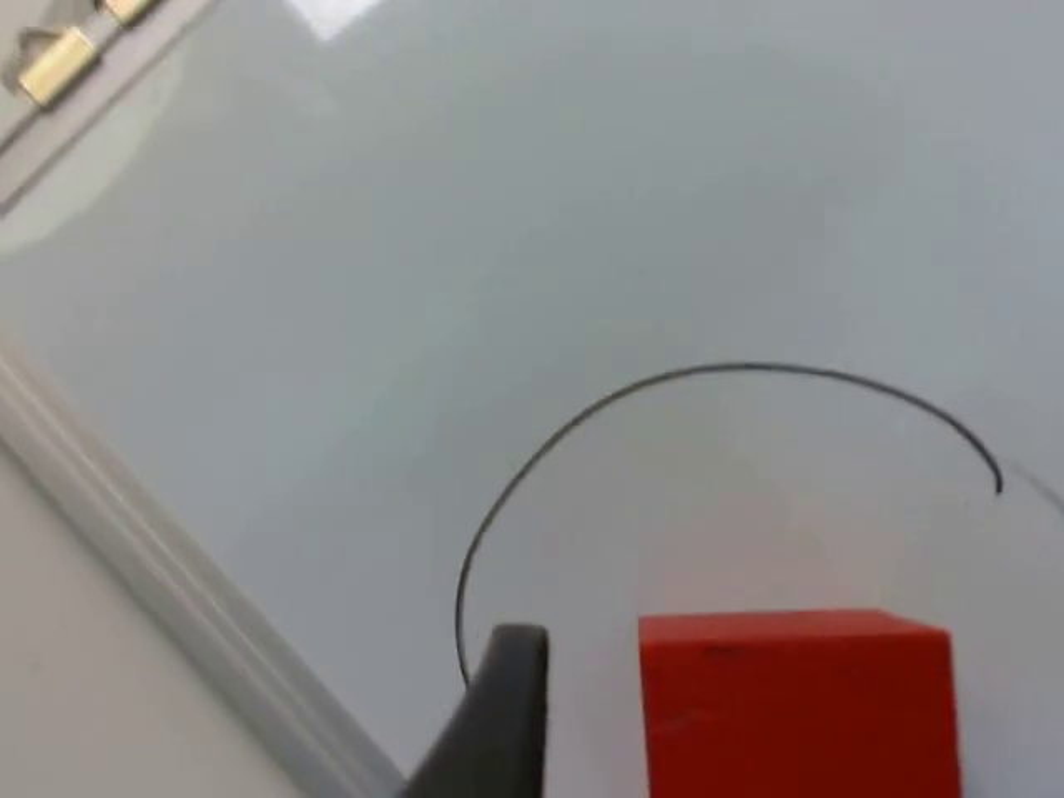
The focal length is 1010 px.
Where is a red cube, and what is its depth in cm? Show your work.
Position in the image: (767, 705)
Opposite edges: (644, 704), (955, 704)
Span in the image = 955 - 644 = 311 px
Physical span ≈ 4.9 cm
Depth = focal length × physical span / span in the image = 1010 × 4.9 / 311 = 15.9 cm
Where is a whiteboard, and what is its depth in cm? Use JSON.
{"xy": [383, 245], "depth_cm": 22.9}
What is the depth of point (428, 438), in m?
0.225
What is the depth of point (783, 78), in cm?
22.4
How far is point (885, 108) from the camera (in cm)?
22.1
